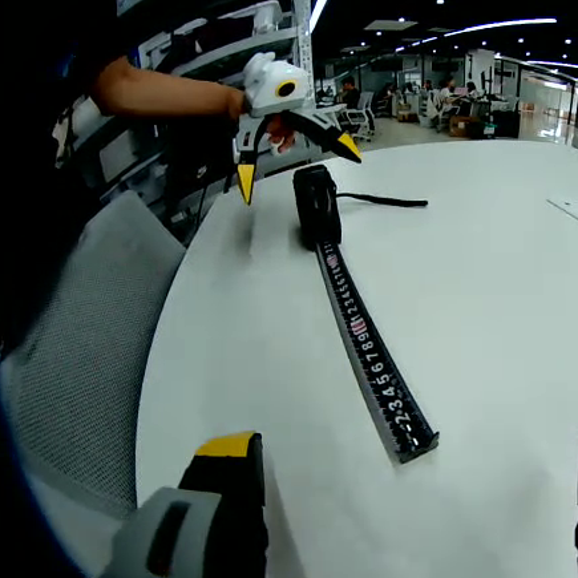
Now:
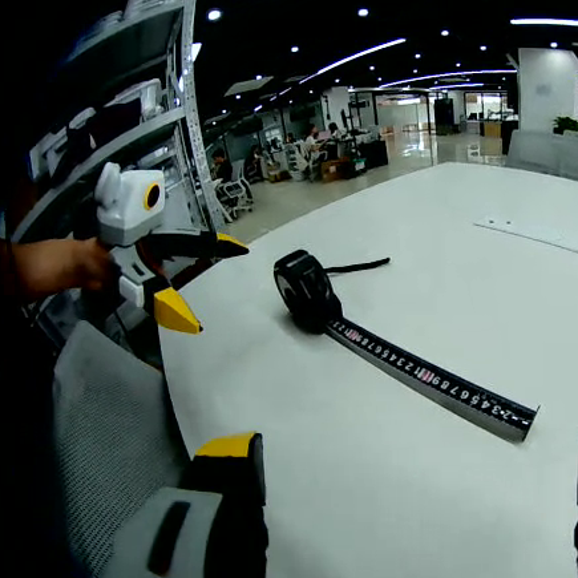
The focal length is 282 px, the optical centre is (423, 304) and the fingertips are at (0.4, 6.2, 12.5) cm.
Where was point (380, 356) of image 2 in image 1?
[337, 289]
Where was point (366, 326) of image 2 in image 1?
[349, 257]
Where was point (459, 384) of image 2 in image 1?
[380, 352]
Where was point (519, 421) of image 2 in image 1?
[409, 436]
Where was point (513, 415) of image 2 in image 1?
[408, 423]
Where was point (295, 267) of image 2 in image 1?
[307, 178]
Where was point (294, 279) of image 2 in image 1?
[303, 190]
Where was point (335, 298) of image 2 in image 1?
[337, 220]
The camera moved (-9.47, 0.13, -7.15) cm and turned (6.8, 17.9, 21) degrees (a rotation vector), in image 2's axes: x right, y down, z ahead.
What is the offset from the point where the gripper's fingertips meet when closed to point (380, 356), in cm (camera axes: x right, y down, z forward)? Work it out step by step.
In image 1: (337, 289)
Lens distortion: small
Corrected for the turn = (337, 289) rotated by (-6.8, -17.9, -21) degrees = (235, 378)
Parallax in x = 235 - 380 = -145 px
Pixels from centre = 235 - 423 = -188 px
Depth = (focal length * move right - pixels from centre * move ahead) / parallax = (282 * (-9.47) - (-188) * (-7.15)) / (-145) = (-2670.54 - 1344.2) / (-145) = -4014.74 / (-145) = 27.7 cm
Right of the camera = (x - centre x) * depth / focal length = (380 - 423) * 27.7 / 282 = -4.2 cm
Down from the camera = (y - centre y) * depth / focal length = (356 - 304) * 27.7 / 282 = 5.1 cm
From the fingertips = (right, down, depth) - fingertips = (-4.2, 5.1, 27.7) - (0.4, 6.2, 12.5) = (-4.6, -1.1, 15.2) cm
Between the fingers? no
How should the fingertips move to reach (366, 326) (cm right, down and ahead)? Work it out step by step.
In image 1: (349, 257)
Lens distortion: small
Corrected for the turn = (349, 257) rotated by (-6.8, -17.9, -21) degrees = (238, 337)
Parallax in x = 238 - 366 = -128 px
Pixels from centre = 238 - 423 = -185 px
Depth = (focal length * move right - pixels from centre * move ahead) / parallax = (282 * (-9.47) - (-185) * (-7.15)) / (-128) = (-2670.54 - 1322.75) / (-128) = -3993.29 / (-128) = 31.2 cm
Right of the camera: about -6.5 cm
Down from the camera: about 2.4 cm
From the fingertips = (right, down, depth) - fingertips = (-6.5, 2.4, 31.2) - (0.4, 6.2, 12.5) = (-6.9, -3.8, 18.7) cm
Between the fingers? no
